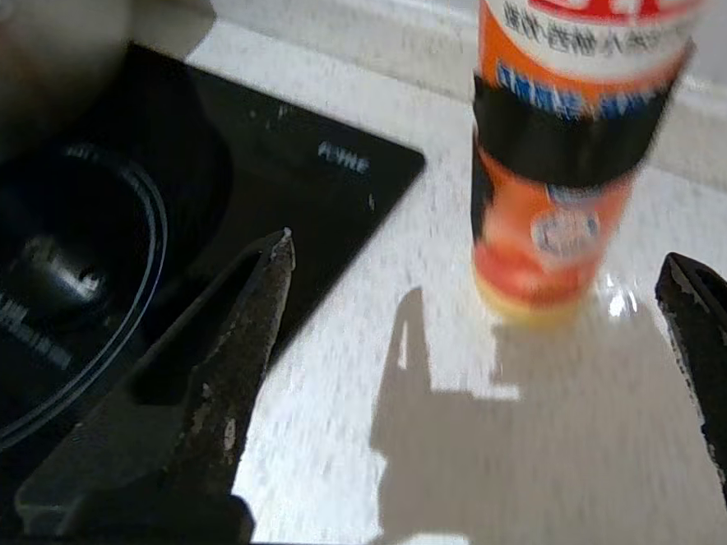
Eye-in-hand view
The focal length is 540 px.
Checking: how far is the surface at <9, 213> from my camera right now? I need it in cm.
29.1
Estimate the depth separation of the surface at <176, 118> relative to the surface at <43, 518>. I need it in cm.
24.6
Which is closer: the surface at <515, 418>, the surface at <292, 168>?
surface at <515, 418>
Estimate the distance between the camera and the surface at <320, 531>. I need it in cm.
18.6
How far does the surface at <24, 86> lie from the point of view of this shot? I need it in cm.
29.3
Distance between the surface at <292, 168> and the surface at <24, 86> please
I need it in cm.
14.4
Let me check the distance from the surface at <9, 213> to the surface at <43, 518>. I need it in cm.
27.1
